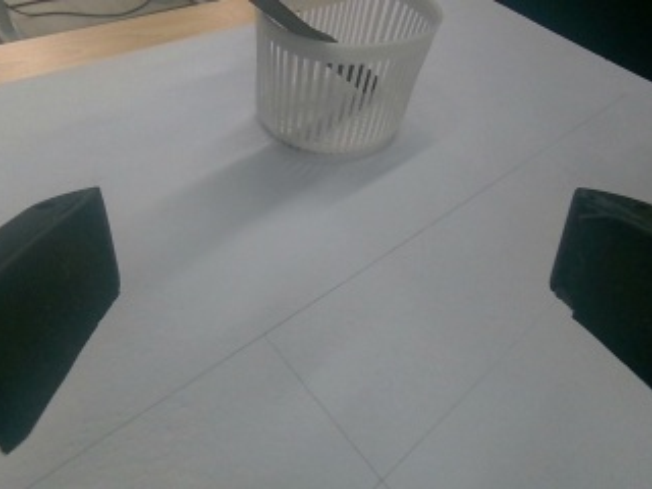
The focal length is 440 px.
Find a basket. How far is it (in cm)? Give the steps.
Position in the image: (333, 86)
Opposite edges: (257, 76), (416, 76)
Apparent size = 416 − 257 = 159 px
True size ≈ 11.4 cm
Depth = focal length × true size ÷ apparent size = 440 × 11.4 ÷ 159 = 31.5 cm
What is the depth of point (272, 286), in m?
0.27
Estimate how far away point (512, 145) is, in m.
0.39
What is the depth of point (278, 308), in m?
0.26
